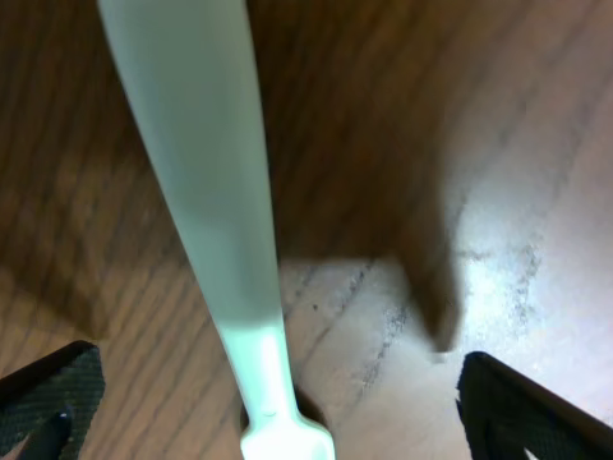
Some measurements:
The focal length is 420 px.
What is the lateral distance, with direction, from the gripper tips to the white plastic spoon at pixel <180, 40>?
15 millimeters left, more or less.
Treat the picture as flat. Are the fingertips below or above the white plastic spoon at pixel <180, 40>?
In the picture, the fingertips are below the white plastic spoon at pixel <180, 40>.
